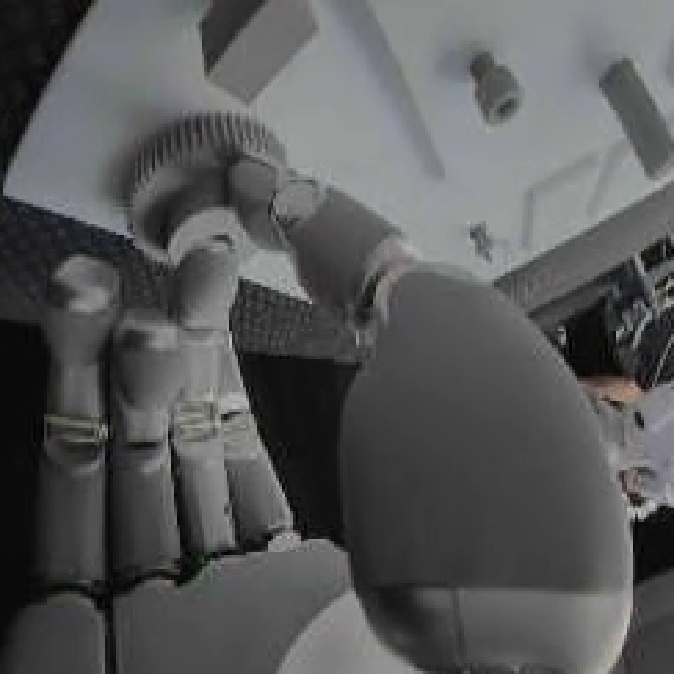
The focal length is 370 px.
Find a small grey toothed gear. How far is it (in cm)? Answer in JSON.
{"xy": [189, 150], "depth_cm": 10.7}
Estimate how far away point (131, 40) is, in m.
0.077
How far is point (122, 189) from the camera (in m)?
0.123
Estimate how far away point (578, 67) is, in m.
0.101
